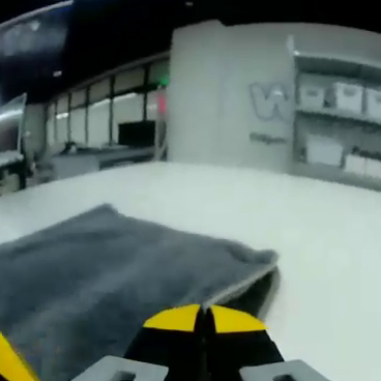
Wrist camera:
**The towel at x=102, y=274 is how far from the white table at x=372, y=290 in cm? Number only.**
33.3

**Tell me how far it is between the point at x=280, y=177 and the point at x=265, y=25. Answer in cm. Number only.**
260.6

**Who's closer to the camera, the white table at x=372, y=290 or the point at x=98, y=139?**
white table at x=372, y=290

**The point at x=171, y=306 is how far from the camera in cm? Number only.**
18.3

